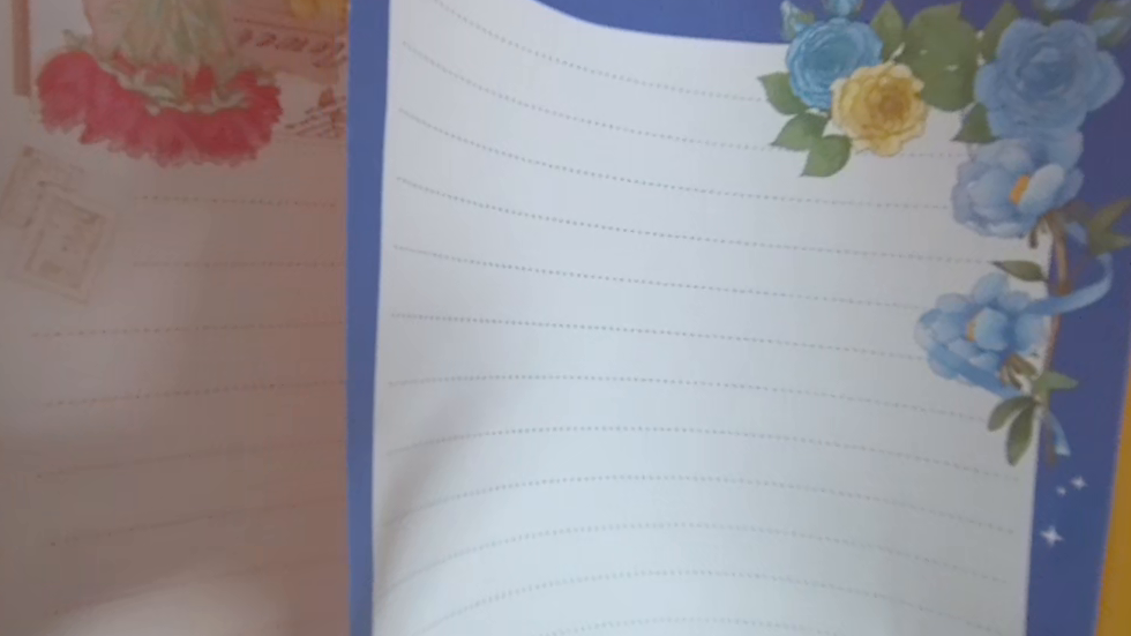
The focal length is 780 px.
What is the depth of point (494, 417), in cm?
13.2
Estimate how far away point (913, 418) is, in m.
0.139
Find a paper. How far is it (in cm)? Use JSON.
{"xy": [739, 328], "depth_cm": 15.0}
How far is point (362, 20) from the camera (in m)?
0.121
